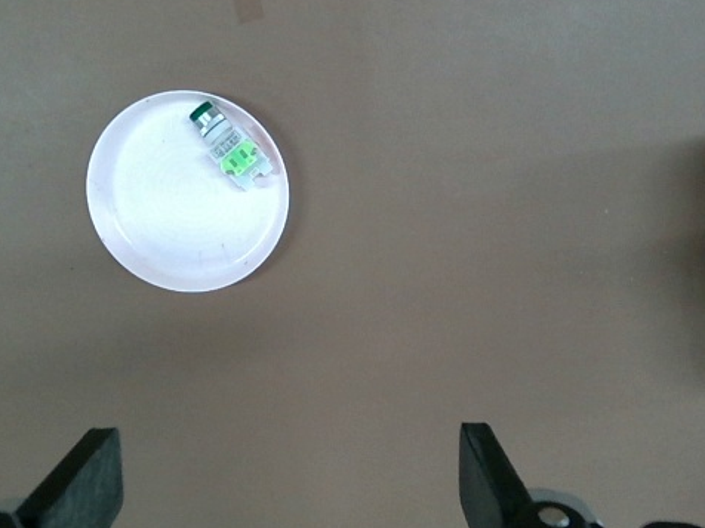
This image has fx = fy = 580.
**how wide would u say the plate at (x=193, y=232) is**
18.6 centimeters.

